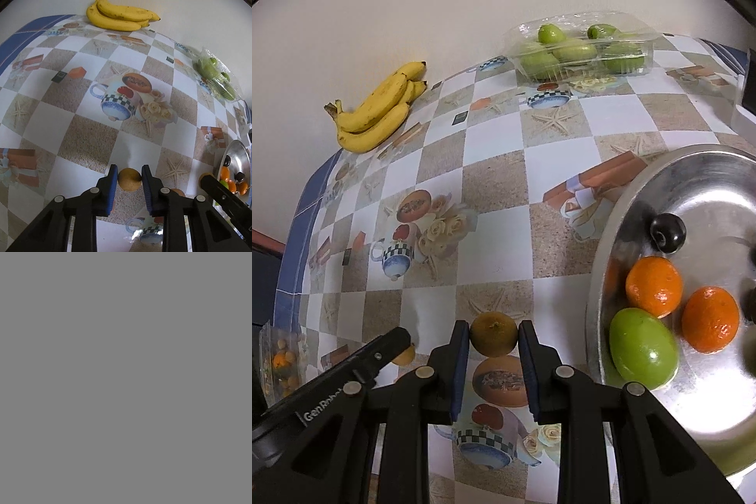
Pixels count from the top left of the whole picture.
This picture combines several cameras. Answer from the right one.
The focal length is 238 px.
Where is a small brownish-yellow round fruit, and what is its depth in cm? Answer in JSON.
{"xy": [494, 334], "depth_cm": 11.3}
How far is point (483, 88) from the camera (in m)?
0.268
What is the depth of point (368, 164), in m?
0.347
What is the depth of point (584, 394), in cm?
6.5
